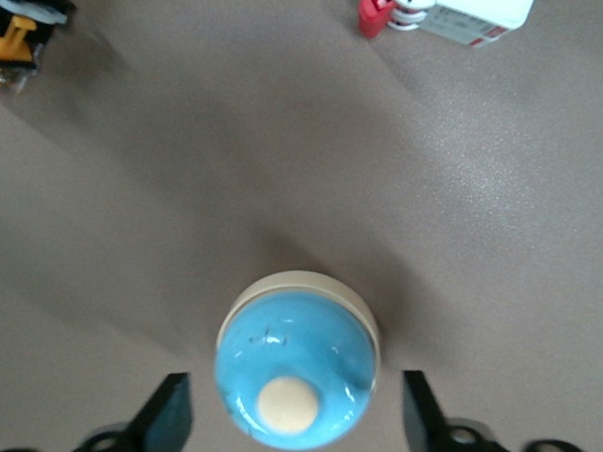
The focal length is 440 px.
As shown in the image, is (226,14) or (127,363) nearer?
(226,14)

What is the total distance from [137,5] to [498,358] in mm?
190

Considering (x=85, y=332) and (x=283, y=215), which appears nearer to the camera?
(x=283, y=215)

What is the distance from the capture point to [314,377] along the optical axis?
0.143 m

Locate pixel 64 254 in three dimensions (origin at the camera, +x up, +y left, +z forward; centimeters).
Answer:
(-1.2, 9.6, 18.1)

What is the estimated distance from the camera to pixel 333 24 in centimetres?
14.8

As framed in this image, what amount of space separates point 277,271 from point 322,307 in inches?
1.05

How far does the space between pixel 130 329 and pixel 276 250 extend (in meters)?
0.072

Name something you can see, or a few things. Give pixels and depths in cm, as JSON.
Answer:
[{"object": "orange-black push-button", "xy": [1, 16], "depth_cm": 13.7}]

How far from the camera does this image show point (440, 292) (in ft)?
0.550

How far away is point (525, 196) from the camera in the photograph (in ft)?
0.508

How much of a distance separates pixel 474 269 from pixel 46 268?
0.564 feet

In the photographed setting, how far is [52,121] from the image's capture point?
167 millimetres

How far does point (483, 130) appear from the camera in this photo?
0.151 metres

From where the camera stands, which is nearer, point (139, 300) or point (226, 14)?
point (226, 14)

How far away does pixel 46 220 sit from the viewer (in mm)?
178

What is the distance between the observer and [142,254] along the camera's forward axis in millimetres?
177

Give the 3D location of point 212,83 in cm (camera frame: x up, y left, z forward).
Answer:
(5.1, 3.1, 15.8)
